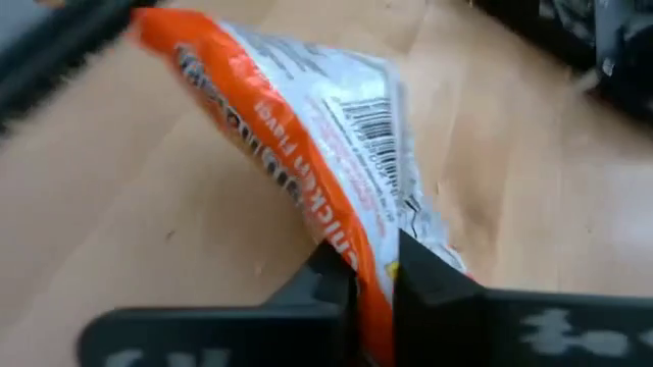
What's the camera's distance to the orange ramen packet near <307, 134> (centimeters)? Roughly is fine. Reply in plain English.

8 cm or so.

Between the point at <411, 62> and the point at <46, 18>, which is at greater depth? Reply in plain English.

the point at <411, 62>

Looking at this photo, what's the depth of the point at <544, 42> (centimeters)? Roughly is fine. Reply in plain English.

Around 29 cm.

At what distance from the camera does the point at <249, 231> appear (centimeters)? Roughly is fine. Reply in plain English.

The depth is 14 cm.

